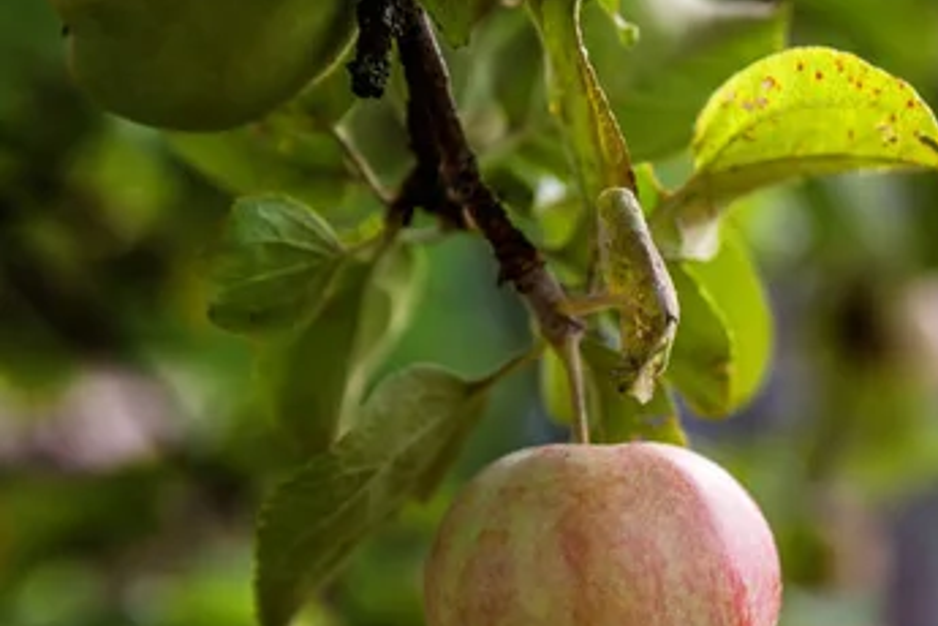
Question: I'm wondering how far the apple stem at pixel column 577, row 387 is from the green leaf at pixel column 811, row 132. Give it in cm. A rough figure will do.
Answer: 7 cm

